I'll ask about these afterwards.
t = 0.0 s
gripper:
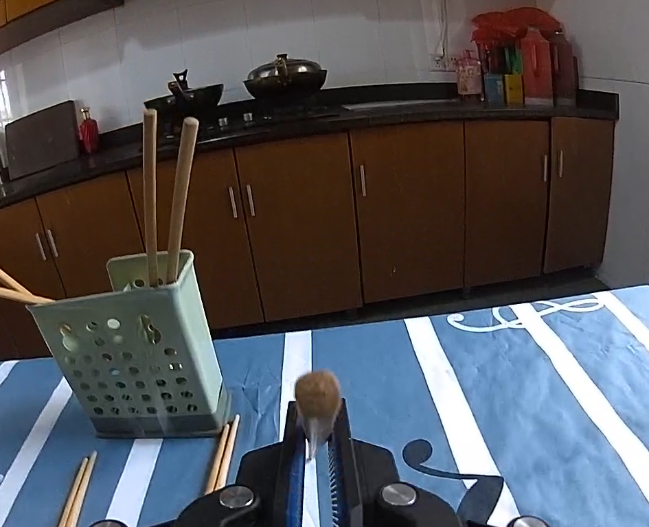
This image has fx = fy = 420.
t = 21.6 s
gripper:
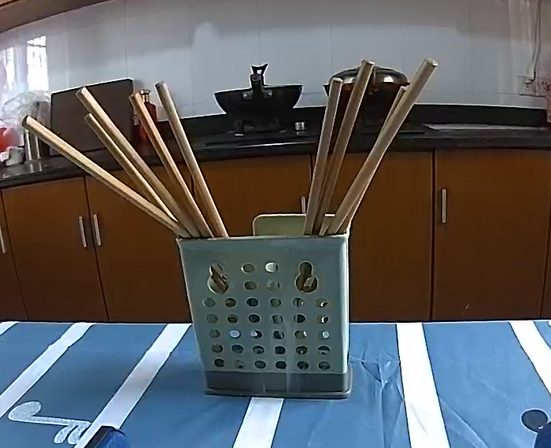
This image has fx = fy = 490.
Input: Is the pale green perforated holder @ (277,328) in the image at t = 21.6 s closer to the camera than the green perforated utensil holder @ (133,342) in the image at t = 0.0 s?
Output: no
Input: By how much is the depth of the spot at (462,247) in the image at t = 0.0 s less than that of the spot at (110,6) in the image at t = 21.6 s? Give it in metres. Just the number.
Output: 0.42
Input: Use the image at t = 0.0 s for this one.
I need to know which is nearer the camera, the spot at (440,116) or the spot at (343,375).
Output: spot at (343,375)
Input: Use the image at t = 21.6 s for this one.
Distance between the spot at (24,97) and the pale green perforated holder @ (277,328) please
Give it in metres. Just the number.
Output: 2.19
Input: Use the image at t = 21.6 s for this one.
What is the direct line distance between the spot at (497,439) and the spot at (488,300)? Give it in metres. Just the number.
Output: 1.36
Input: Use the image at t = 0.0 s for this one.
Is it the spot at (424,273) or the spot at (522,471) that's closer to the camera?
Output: spot at (522,471)
